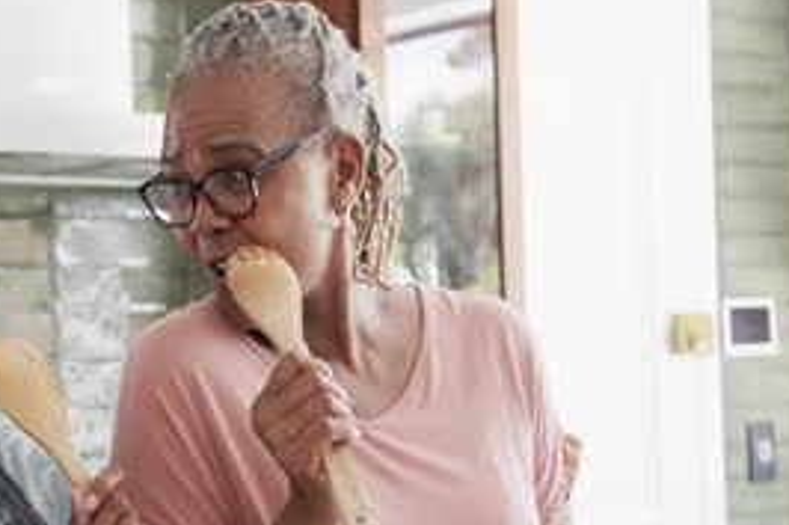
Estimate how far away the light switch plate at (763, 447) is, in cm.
410.9
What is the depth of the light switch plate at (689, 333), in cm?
377.0
